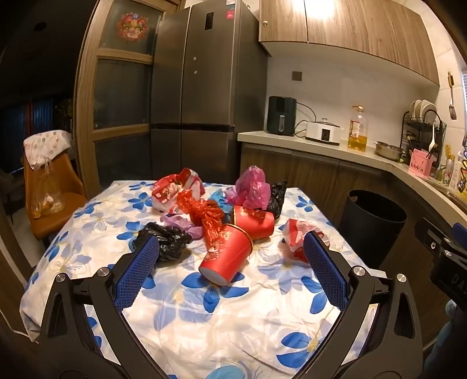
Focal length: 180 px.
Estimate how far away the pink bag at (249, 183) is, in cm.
37.3
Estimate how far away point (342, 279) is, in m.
0.061
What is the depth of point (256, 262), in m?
0.308
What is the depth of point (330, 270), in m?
0.072
